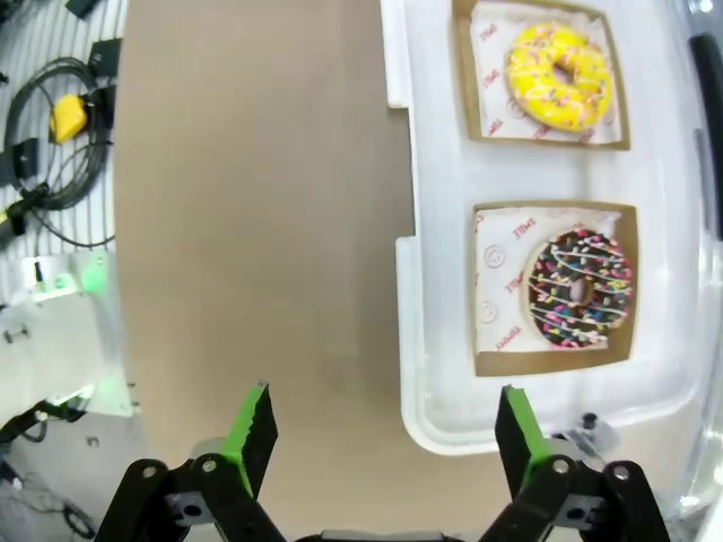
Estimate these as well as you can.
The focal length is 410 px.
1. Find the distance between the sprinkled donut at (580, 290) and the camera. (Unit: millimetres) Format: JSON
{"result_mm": 285}
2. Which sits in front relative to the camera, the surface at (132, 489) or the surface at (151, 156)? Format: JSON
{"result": "surface at (132, 489)"}
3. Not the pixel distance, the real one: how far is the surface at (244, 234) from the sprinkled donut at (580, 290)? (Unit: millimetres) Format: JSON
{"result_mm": 274}
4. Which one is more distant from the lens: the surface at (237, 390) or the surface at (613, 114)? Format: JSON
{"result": "surface at (237, 390)"}
